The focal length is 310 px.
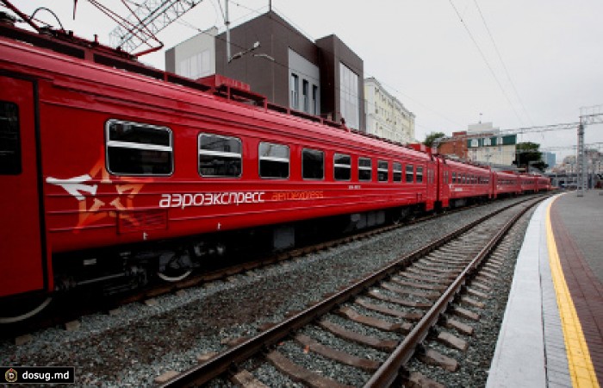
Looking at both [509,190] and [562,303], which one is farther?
[509,190]

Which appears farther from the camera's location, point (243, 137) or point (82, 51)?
point (243, 137)

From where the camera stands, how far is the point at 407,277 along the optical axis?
19.1ft

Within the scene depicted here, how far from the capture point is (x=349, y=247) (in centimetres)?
827

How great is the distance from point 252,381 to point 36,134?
132 inches

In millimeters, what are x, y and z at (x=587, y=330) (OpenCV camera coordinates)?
(3342, 1593, 3674)

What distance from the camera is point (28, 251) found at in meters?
3.23

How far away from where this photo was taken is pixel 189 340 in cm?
357

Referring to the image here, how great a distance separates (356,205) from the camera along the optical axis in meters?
9.12

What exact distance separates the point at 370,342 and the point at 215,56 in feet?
84.5

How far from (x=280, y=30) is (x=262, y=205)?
19193mm

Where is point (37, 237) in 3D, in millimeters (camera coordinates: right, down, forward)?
(-2758, 454, 3289)

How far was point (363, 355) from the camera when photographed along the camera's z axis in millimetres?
3311

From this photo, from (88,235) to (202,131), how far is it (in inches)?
85.9

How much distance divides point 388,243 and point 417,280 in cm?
301

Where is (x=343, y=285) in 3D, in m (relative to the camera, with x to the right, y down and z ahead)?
(0.68, 1.50, 5.16)

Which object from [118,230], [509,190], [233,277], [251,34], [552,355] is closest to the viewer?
[552,355]

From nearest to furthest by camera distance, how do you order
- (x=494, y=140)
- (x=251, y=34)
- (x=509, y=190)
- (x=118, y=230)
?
(x=118, y=230) < (x=251, y=34) < (x=509, y=190) < (x=494, y=140)

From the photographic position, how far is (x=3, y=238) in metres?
3.04

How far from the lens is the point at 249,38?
881 inches

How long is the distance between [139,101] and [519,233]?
38.6 feet

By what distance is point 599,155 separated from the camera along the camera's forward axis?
244 ft

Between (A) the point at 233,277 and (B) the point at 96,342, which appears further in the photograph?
(A) the point at 233,277
